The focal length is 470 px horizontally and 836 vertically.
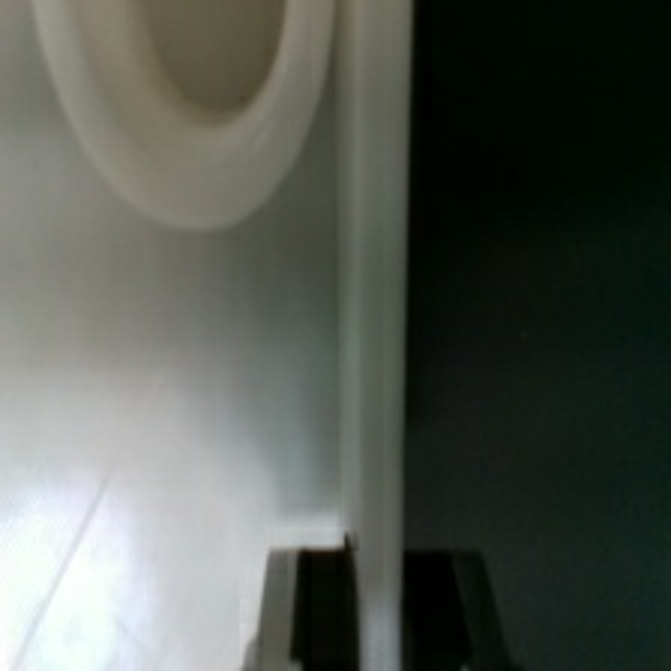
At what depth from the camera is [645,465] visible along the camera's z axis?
0.413 feet

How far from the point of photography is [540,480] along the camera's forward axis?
0.405 feet

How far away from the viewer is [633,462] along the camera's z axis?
0.13 m

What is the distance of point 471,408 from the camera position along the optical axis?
0.387 feet
